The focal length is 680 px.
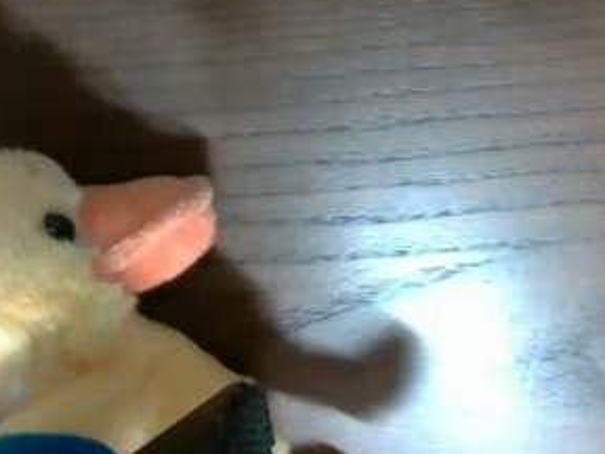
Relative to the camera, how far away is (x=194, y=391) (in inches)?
6.10

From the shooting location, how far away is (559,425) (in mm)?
197

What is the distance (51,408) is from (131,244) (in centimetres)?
3.3

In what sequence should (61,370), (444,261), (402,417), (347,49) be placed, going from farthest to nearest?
(402,417), (444,261), (347,49), (61,370)

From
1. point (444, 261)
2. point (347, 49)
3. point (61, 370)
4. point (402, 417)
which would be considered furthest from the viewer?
point (402, 417)

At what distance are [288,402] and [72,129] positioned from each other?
0.09 meters

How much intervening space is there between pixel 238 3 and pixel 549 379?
131 millimetres

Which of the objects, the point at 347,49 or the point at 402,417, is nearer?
the point at 347,49

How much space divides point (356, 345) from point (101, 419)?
73 millimetres

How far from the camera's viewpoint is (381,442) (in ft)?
0.66

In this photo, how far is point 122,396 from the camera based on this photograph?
0.14 metres

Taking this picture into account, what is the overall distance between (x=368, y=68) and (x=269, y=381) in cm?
8.9

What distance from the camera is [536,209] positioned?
0.17 metres

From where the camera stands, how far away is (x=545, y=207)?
16.7 cm

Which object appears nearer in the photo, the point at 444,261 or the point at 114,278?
the point at 114,278

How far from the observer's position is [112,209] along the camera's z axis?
0.478ft

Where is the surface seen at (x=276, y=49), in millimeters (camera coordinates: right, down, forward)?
(-5, -40, 155)

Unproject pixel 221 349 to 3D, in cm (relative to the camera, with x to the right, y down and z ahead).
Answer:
(-2.0, 3.2, 18.9)

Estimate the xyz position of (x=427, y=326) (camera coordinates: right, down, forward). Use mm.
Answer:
(34, 27, 184)

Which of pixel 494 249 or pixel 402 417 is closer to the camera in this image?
pixel 494 249

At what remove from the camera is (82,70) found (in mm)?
160

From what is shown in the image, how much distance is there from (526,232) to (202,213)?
8.0 centimetres

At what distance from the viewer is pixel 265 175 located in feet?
0.55
